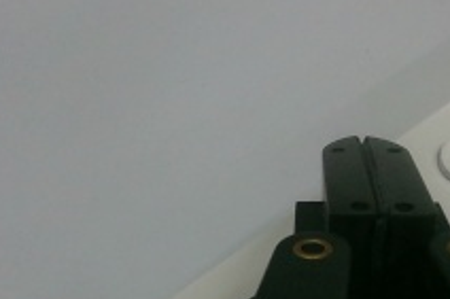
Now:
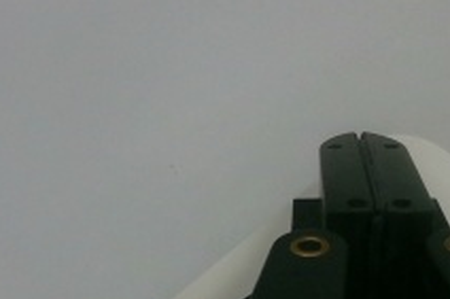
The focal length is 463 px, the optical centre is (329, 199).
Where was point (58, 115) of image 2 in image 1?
[257, 12]
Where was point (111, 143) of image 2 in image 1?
[306, 35]
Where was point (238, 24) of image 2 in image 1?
out of view
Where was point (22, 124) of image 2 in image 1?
[227, 18]
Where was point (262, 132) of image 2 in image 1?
[440, 32]
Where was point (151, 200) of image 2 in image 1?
[348, 81]
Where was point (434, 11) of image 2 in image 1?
out of view
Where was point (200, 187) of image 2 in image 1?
[390, 73]
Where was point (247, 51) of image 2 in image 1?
out of view
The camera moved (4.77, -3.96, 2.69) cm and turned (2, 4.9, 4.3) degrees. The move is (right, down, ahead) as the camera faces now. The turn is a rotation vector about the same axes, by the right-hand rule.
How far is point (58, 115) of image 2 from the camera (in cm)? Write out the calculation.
Same point in image 1: (257, 12)
Lens distortion: small
Without the rotation = (257, 12) rotated by (-2, -4.9, -4.3) degrees = (204, 35)
Disparity in x = 204 − 58 = 146 px
Pixels from centre = 204 − 329 = -125 px
Depth = (focal length × move right − pixels from centre × move ahead) / disparity = (463 × 4.77 − (-125) × 2.69) / 146 = (2208.51 − (-336.25)) / 146 = 2544.76 / 146 = 17.4 cm
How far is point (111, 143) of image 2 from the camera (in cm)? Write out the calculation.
Same point in image 1: (306, 35)
Lens distortion: small
Without the rotation = (306, 35) rotated by (-2, -4.9, -4.3) degrees = (255, 55)
Disparity in x = 255 − 111 = 144 px
Pixels from centre = 255 − 329 = -74 px
Depth = (focal length × move right − pixels from centre × move ahead) / disparity = (463 × 4.77 − (-74) × 2.69) / 144 = (2208.51 − (-199.06)) / 144 = 2407.57 / 144 = 16.7 cm
